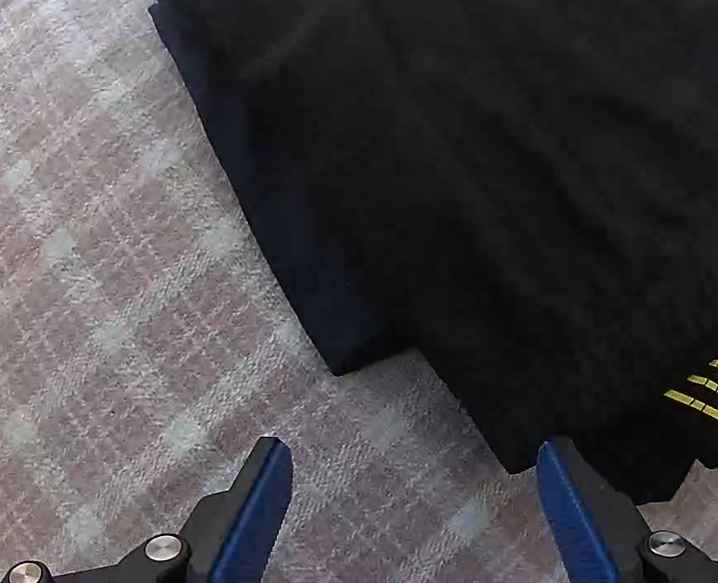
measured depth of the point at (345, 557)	12 centimeters
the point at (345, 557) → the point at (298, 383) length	5 centimeters
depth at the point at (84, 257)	14 centimeters
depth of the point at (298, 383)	13 centimeters
